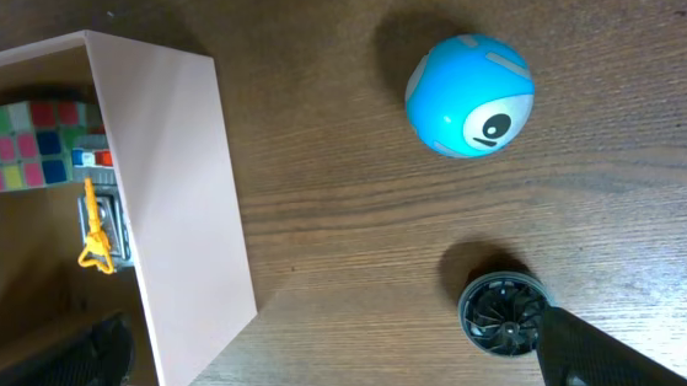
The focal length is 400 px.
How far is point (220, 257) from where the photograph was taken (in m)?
0.258

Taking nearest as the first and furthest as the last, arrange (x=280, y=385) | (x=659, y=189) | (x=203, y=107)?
(x=659, y=189) < (x=203, y=107) < (x=280, y=385)

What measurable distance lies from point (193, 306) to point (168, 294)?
2.2 cm

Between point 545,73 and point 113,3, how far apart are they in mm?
292

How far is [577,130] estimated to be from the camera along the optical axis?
0.222 meters

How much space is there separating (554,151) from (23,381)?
0.242m

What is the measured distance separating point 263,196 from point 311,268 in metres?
0.061

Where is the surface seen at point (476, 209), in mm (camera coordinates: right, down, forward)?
(79, 10, 243)

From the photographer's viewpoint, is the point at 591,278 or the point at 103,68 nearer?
the point at 103,68

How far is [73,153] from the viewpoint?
218 mm

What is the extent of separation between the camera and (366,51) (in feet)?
0.791

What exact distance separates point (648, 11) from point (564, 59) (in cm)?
4.1

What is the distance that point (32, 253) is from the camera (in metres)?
0.311

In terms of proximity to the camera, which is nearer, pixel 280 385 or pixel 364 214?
pixel 364 214

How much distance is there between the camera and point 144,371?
8.73 inches

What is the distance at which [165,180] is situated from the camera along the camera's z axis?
214mm

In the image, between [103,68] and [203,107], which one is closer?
[103,68]

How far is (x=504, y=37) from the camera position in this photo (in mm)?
222

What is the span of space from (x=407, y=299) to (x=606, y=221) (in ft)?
0.404

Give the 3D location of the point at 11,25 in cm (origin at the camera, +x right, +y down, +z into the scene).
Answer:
(-26.7, -13.5, 30.3)

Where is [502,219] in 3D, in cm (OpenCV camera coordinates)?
(9.4, 1.6, 24.1)

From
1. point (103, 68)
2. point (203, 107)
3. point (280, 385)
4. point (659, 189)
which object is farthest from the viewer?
point (280, 385)

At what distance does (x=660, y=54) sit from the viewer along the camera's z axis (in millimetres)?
207
